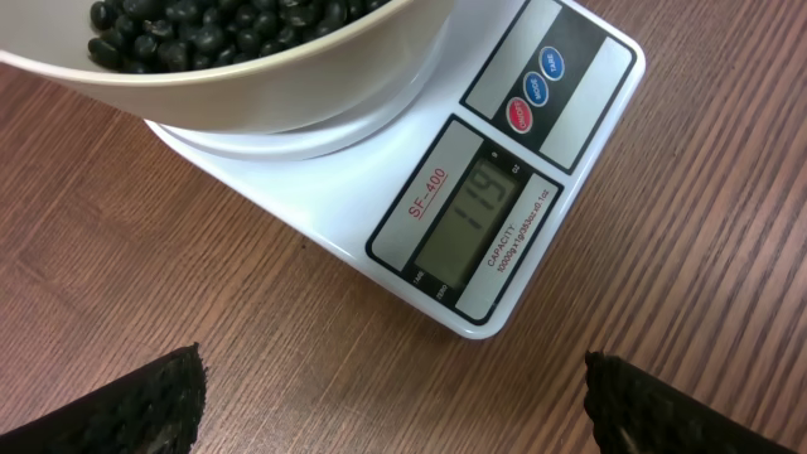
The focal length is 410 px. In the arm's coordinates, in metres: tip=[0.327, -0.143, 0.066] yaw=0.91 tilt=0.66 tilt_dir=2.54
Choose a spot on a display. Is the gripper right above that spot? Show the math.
Display: at (472, 216)
Spot straight below the gripper: (410, 346)
Offset right in the image: about 0.024 m
Offset up in the image: about 0.052 m
Image right, in the arm's axes = (cos(yaw), sin(yaw)) = (cos(0.91), sin(0.91)) = (0.614, 0.790)
Image up, in the arm's axes = (-sin(yaw), cos(yaw)) = (-0.790, 0.614)
Move = offset right * image right + offset up * image up = 0.024 * (0.614, 0.790) + 0.052 * (-0.790, 0.614) = (-0.026, 0.051) m
New position = tip + move = (0.327, -0.143) + (-0.026, 0.051) = (0.301, -0.092) m
Distance to move = sqrt((-0.026)^2 + 0.051^2) = 0.057 m
Lined up (within 0.02 m)? 0.057 >= 0.02, so no
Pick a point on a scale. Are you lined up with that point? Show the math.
Scale: at (426, 184)
Spot straight below the gripper: (410, 346)
Offset right in the image: about 0.006 m
Offset up in the image: about 0.064 m
Image right, in the arm's axes = (cos(yaw), sin(yaw)) = (cos(0.91), sin(0.91)) = (0.614, 0.790)
Image up, in the arm's axes = (-sin(yaw), cos(yaw)) = (-0.790, 0.614)
Move = offset right * image right + offset up * image up = 0.006 * (0.614, 0.790) + 0.064 * (-0.790, 0.614) = (-0.047, 0.044) m
New position = tip + move = (0.327, -0.143) + (-0.047, 0.044) = (0.280, -0.099) m
Distance to move = sqrt((-0.047)^2 + 0.044^2) = 0.064 m
Lined up (within 0.02 m)? 0.064 >= 0.02, so no
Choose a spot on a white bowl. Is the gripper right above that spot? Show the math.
White bowl: at (281, 92)
Spot straight below the gripper: (410, 346)
Offset right in the image: about -0.028 m
Offset up in the image: about 0.064 m
Image right, in the arm's axes = (cos(yaw), sin(yaw)) = (cos(0.91), sin(0.91)) = (0.614, 0.790)
Image up, in the arm's axes = (-sin(yaw), cos(yaw)) = (-0.790, 0.614)
Move = offset right * image right + offset up * image up = -0.028 * (0.614, 0.790) + 0.064 * (-0.790, 0.614) = (-0.068, 0.017) m
New position = tip + move = (0.327, -0.143) + (-0.068, 0.017) = (0.259, -0.126) m
Distance to move = sqrt((-0.068)^2 + 0.017^2) = 0.070 m
Lined up (within 0.02 m)? 0.070 >= 0.02, so no
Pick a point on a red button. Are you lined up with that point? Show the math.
Red button: at (520, 114)
Spot straight below the gripper: (410, 346)
Offset right in the image: about 0.046 m
Offset up in the image: about 0.096 m
Image right, in the arm's axes = (cos(yaw), sin(yaw)) = (cos(0.91), sin(0.91)) = (0.614, 0.790)
Image up, in the arm's axes = (-sin(yaw), cos(yaw)) = (-0.790, 0.614)
Move = offset right * image right + offset up * image up = 0.046 * (0.614, 0.790) + 0.096 * (-0.790, 0.614) = (-0.048, 0.095) m
New position = tip + move = (0.327, -0.143) + (-0.048, 0.095) = (0.279, -0.048) m
Distance to move = sqrt((-0.048)^2 + 0.095^2) = 0.106 m
Lined up (within 0.02 m)? 0.106 >= 0.02, so no
